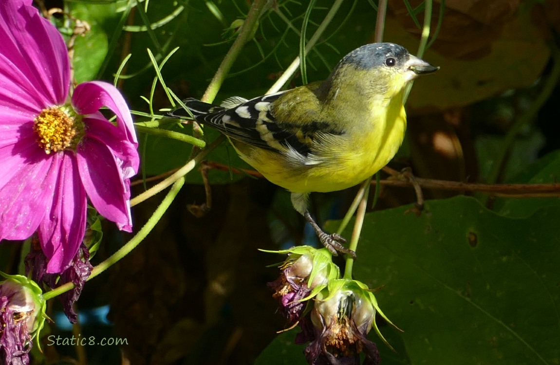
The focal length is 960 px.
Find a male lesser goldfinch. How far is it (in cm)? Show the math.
Location: (322, 126)
Edges: (239, 155), (438, 67)
Apparent size = sqrt((438 - 239)^2 + (155 - 67)^2) = 218 px
Actual size: about 7.4 cm
Depth = focal length * actual size / apparent size = 960 * 7.4 / 218 = 32.6 cm
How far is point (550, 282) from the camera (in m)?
0.325
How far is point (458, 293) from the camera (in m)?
0.330
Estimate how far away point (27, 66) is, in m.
0.265
